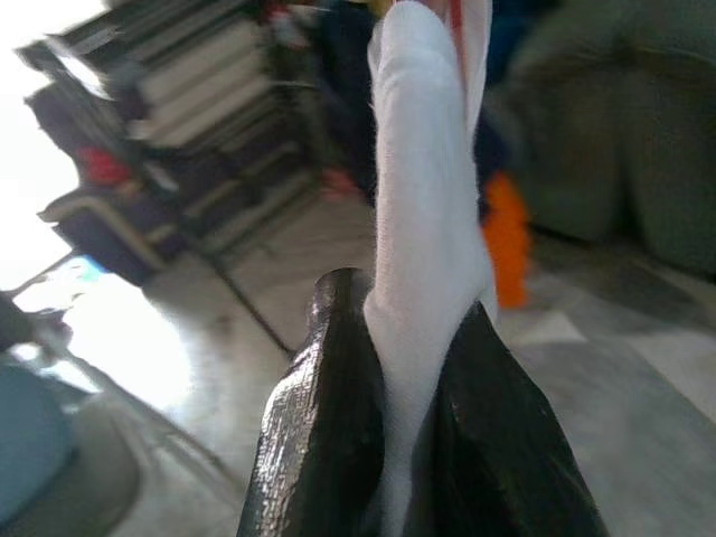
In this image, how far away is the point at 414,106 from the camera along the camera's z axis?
7.6 centimetres

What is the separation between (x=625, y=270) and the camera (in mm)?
988

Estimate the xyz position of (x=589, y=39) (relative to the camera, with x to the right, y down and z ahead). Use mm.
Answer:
(404, -406, 790)

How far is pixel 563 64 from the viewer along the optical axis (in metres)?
0.820

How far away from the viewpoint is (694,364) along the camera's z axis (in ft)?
2.687

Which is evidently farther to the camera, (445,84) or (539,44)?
(539,44)

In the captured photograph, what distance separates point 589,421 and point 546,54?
2.244 ft

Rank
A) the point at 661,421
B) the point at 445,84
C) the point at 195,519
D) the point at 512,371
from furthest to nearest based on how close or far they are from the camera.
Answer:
the point at 195,519
the point at 661,421
the point at 445,84
the point at 512,371

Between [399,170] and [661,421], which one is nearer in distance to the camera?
[399,170]

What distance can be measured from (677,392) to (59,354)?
1.066m

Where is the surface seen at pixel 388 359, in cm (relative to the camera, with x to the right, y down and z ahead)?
(0.4, 1.2, 6.0)

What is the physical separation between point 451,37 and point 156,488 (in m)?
0.681

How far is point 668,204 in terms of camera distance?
32.63 inches

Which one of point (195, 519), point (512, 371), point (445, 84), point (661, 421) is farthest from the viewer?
point (195, 519)

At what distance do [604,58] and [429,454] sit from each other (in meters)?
0.930

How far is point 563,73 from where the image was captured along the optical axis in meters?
0.829

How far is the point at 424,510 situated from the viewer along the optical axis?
6.0cm

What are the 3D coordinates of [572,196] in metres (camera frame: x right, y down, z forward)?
(0.458, -0.157, 0.972)

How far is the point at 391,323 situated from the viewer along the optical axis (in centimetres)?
6.1

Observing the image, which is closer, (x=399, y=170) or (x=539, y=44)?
(x=399, y=170)

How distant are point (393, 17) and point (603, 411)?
2.987 feet

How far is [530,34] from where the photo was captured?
0.864 m

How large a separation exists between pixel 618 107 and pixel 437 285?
0.929 metres
